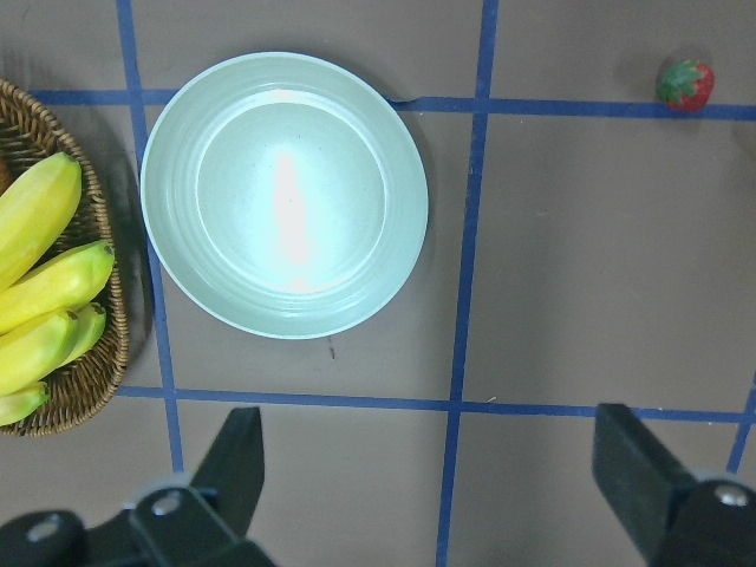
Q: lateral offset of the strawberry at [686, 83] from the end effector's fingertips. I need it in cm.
17 cm right
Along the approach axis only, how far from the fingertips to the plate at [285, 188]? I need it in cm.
25 cm
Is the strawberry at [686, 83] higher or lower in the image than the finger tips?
higher
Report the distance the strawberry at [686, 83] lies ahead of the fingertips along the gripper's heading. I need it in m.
0.21 m
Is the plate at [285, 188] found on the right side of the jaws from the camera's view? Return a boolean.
false
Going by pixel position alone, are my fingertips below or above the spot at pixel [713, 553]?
above
